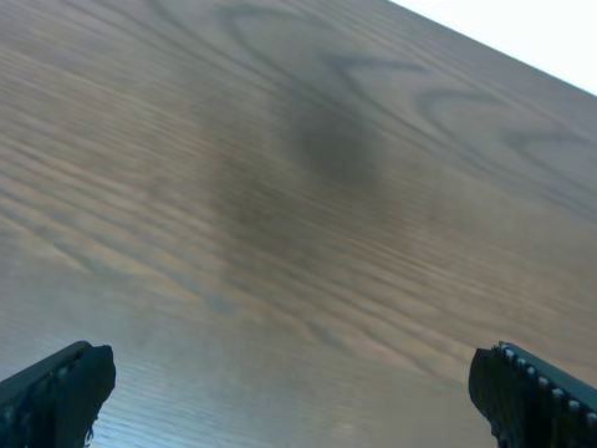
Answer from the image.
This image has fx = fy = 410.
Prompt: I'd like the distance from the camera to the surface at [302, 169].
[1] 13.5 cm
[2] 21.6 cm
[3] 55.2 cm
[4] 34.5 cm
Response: 4

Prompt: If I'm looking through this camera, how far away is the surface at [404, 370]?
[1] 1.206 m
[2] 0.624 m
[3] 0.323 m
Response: 3

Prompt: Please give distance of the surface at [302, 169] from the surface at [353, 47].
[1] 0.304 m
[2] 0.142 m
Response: 2

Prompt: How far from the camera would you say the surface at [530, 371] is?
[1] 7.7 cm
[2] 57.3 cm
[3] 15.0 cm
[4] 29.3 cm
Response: 1

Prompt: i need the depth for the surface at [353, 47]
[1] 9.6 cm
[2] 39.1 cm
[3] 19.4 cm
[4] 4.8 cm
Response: 2

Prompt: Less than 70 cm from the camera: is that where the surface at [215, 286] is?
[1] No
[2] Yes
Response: 2

